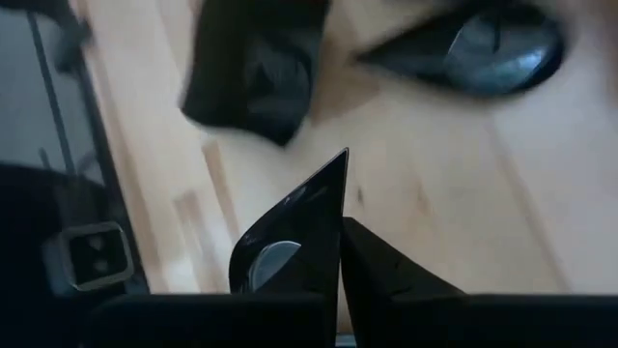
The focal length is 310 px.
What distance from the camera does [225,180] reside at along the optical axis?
23.1cm

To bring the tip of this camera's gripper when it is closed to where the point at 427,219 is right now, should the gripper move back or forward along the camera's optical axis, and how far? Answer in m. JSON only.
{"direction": "forward", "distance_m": 0.060}

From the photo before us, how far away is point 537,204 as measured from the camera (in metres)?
0.147

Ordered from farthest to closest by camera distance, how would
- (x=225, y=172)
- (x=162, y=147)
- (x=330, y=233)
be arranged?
1. (x=162, y=147)
2. (x=225, y=172)
3. (x=330, y=233)

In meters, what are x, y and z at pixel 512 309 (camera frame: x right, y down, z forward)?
(0.023, 0.015, 0.035)

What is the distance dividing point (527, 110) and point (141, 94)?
28.1 centimetres

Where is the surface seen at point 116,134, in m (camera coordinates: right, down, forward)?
(-0.178, -0.036, 0.289)

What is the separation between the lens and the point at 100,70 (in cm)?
29.8

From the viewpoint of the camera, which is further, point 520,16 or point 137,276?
point 137,276

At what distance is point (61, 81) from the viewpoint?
310 millimetres

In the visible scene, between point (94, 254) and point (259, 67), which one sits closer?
point (259, 67)

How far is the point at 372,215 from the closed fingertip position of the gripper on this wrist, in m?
0.078

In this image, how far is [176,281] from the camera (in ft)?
0.848

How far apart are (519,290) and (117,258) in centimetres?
29.6

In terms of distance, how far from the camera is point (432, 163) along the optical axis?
0.548 ft

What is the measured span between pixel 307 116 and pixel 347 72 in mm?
36

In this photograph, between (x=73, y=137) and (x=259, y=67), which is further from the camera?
(x=73, y=137)

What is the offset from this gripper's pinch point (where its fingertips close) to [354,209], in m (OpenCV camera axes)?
(0.017, 0.002, 0.078)

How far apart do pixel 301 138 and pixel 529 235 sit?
0.133 meters

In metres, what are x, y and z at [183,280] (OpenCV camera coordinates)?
(-0.101, 0.087, 0.254)

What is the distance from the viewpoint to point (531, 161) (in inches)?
5.79

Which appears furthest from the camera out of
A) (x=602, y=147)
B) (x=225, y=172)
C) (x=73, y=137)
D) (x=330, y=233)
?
(x=73, y=137)

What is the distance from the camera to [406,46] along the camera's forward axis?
158 mm

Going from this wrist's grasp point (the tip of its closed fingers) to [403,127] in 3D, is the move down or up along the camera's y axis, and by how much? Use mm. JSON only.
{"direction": "up", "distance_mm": 44}

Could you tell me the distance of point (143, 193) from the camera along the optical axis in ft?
0.898

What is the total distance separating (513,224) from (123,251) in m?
0.293

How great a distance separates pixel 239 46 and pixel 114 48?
0.173 metres
